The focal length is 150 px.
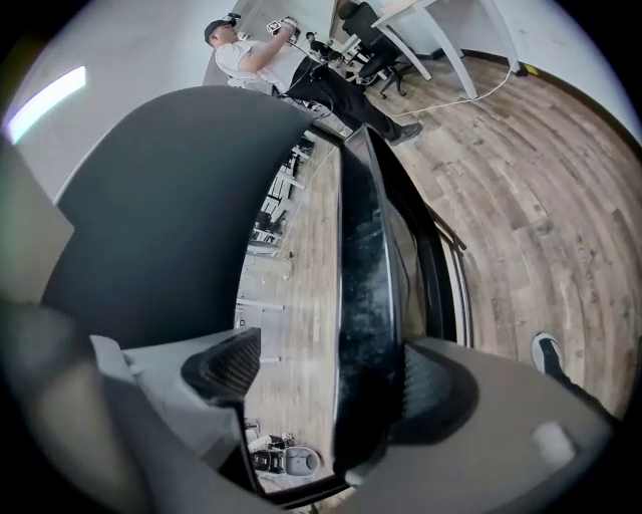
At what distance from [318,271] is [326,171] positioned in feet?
5.220

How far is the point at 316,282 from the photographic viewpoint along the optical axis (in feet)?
5.291

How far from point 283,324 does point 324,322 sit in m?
1.015

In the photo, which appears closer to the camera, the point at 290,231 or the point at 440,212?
the point at 440,212

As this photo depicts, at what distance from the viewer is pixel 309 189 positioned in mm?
2602

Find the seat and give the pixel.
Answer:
[181, 221]

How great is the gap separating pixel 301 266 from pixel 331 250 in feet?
2.133

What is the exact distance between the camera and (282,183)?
12.653 ft

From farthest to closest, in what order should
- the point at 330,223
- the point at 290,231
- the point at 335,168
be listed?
the point at 290,231, the point at 335,168, the point at 330,223

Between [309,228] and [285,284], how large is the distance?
96.8 centimetres

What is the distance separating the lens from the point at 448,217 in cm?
65.7

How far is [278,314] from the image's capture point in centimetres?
232.5

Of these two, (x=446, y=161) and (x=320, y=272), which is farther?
(x=320, y=272)

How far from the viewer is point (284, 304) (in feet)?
7.251

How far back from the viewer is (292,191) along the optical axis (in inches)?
142.81

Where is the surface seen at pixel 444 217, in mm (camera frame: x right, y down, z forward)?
(678, -217, 676)

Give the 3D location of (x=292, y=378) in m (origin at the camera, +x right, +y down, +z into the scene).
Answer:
(-0.335, 1.454, 1.505)

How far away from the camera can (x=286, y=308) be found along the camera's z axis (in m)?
2.113
